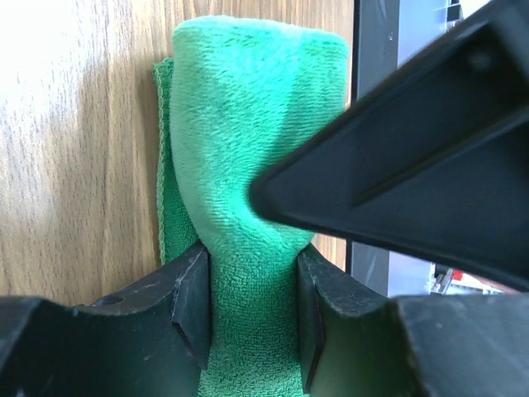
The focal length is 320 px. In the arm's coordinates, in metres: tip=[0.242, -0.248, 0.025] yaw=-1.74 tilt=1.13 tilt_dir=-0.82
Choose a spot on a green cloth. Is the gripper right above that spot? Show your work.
Green cloth: pixel (258, 84)
Going straight down, the gripper lands at: (221, 233)
Offset right in the picture ≈ -0.034 m, ignoring height (the point only appears right of the landing spot because of the viewpoint)
Offset up in the picture ≈ 0.056 m
Picture right, in the arm's axes = (cos(yaw), sin(yaw)) = (cos(-1.74), sin(-1.74)) = (-0.168, -0.986)
Picture up, in the arm's axes = (-sin(yaw), cos(yaw)) = (0.986, -0.168)
Move = offset right · picture right + offset up · picture up = -0.034 · (-0.168, -0.986) + 0.056 · (0.986, -0.168) = (0.061, 0.024) m
Goal = tip + move = (0.242, -0.248) + (0.061, 0.024) = (0.303, -0.224) m
Length of the move = √(0.061² + 0.024²) = 0.066 m
Lined up (within 0.02 m)? 0.066 ≥ 0.02, so no
